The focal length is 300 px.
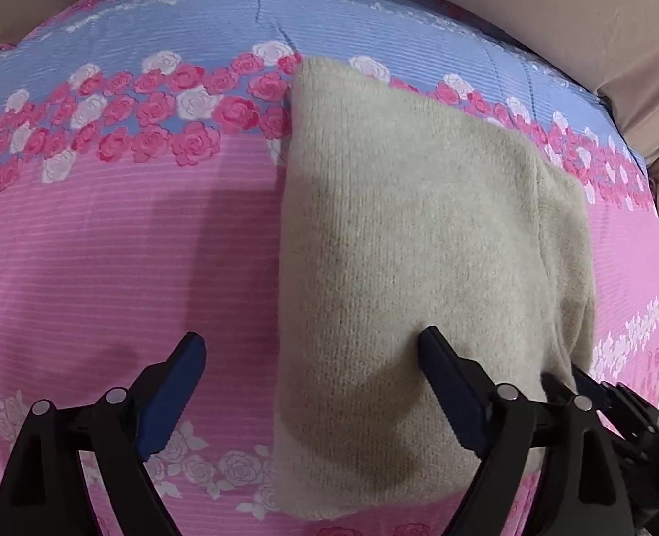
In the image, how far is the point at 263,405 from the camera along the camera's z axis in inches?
6.07

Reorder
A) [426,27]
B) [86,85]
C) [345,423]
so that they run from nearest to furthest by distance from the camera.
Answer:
[345,423], [86,85], [426,27]

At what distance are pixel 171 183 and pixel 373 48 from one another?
0.215m

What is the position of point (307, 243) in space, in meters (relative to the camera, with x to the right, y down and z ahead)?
(-0.010, -0.011, 0.139)

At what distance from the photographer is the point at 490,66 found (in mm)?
272

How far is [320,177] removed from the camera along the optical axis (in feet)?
0.475

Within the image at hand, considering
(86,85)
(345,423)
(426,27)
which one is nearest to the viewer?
(345,423)

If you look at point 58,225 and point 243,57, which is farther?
point 243,57

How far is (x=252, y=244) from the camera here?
0.550 ft

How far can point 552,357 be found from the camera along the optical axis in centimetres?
17.9

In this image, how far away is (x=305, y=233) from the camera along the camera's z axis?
141 mm

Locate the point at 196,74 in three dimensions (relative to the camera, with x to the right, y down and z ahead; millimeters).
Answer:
(-102, -149, 180)

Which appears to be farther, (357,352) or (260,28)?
(260,28)

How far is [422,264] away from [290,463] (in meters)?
0.113

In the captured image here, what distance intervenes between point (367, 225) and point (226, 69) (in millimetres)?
171

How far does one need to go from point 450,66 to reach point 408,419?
31.6cm

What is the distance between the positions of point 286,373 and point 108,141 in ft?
0.643

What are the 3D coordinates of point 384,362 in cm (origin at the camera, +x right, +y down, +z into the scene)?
(2.4, 4.1, 12.5)

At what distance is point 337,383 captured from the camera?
122mm

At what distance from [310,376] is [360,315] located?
0.113 feet

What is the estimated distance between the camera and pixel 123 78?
167 millimetres

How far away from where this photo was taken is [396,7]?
0.897ft

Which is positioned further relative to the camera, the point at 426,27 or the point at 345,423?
the point at 426,27
